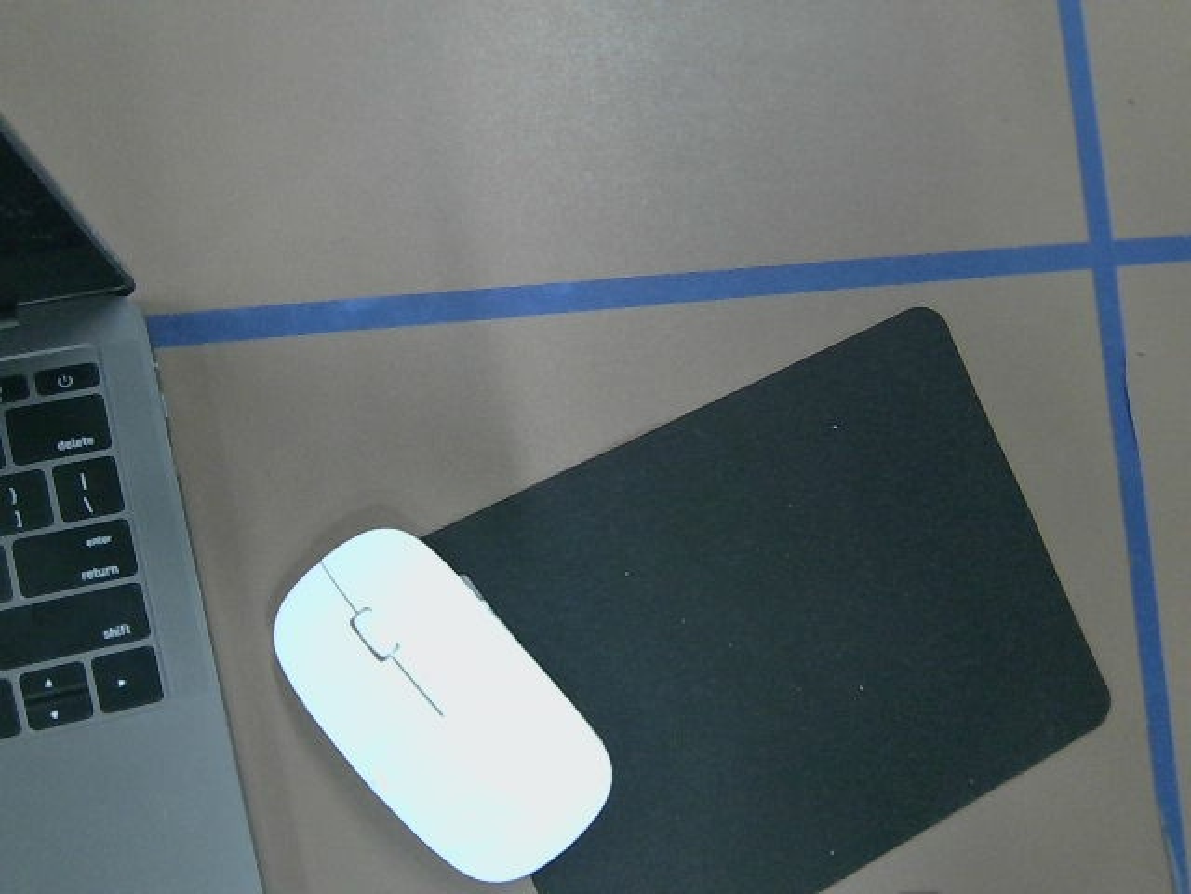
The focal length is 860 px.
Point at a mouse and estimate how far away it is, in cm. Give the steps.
Location: (460, 734)
Opposite edges: (317, 564), (560, 851)
Apparent span = √((560 - 317)² + (851 - 564)²) = 376 px
Physical span ≈ 12.3 cm
Depth = focal length · physical span / apparent span = 860 · 12.3 / 376 = 28.1 cm
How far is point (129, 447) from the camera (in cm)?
26.5
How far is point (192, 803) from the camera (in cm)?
26.3
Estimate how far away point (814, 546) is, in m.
0.322
